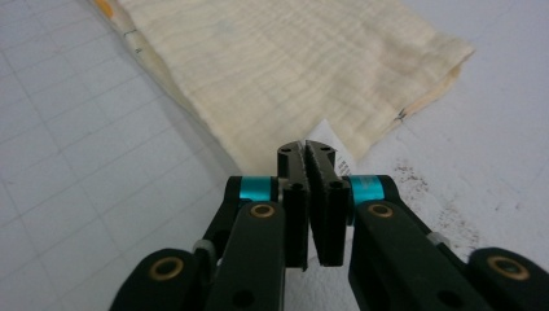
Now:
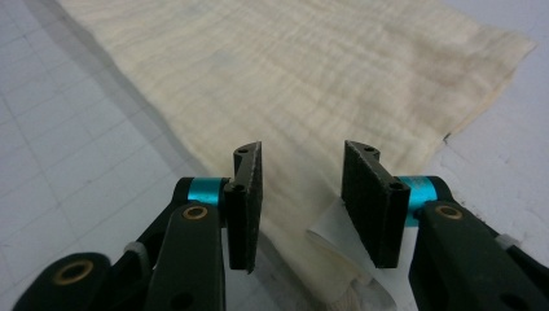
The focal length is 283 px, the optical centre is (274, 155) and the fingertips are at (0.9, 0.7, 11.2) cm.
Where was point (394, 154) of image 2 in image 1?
[356, 120]
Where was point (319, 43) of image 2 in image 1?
[308, 28]
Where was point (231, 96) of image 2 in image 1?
[227, 59]
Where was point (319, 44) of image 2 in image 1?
[307, 29]
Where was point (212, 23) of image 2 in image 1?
out of view
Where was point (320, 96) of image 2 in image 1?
[302, 70]
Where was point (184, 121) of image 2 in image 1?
[185, 71]
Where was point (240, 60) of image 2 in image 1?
[239, 31]
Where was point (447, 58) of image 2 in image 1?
[407, 54]
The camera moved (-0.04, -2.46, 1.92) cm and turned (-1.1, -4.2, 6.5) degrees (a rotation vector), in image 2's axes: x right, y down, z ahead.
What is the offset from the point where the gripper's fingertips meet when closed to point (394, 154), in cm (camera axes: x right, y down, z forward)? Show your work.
Same point in image 1: (356, 120)
Lens distortion: small
Corrected for the turn = (356, 120) rotated by (1.1, 4.2, -6.5) degrees = (374, 103)
Disparity in y = 103 - 154 = -51 px
Pixels from centre = 103 - 155 = -52 px
Depth = (focal length * move down - pixels from centre * move ahead) / disparity = (283 * (-2.46) - (-52) * 1.92) / (-51) = (-696.18 - (-99.84)) / (-51) = -596.34 / (-51) = 11.7 cm
Right of the camera = (x - centre x) * depth / focal length = (394 - 274) * 11.7 / 283 = 5.0 cm
Down from the camera = (y - centre y) * depth / focal length = (154 - 155) * 11.7 / 283 = 0.0 cm
From the fingertips = (right, down, depth) - fingertips = (5.0, 0.0, 11.7) - (0.9, 0.7, 11.2) = (4.1, -0.7, 0.5) cm
Between the fingers? maybe
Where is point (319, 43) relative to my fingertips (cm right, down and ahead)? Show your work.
Same point in image 1: (308, 28)
Lens distortion: small
Corrected for the turn = (308, 28) rotated by (1.1, 4.2, -6.5) degrees = (314, 16)
Disparity in y = 16 - 43 = -27 px
Pixels from centre = 16 - 155 = -139 px
Depth = (focal length * move down - pixels from centre * move ahead) / disparity = (283 * (-2.46) - (-139) * 1.92) / (-27) = (-696.18 - (-266.88)) / (-27) = -429.3 / (-27) = 15.9 cm
Right of the camera = (x - centre x) * depth / focal length = (319 - 274) * 15.9 / 283 = 2.5 cm
Down from the camera = (y - centre y) * depth / focal length = (43 - 155) * 15.9 / 283 = -6.3 cm
From the fingertips = (right, down, depth) - fingertips = (2.5, -6.3, 15.9) - (0.9, 0.7, 11.2) = (1.6, -7.0, 4.7) cm
Between the fingers? no
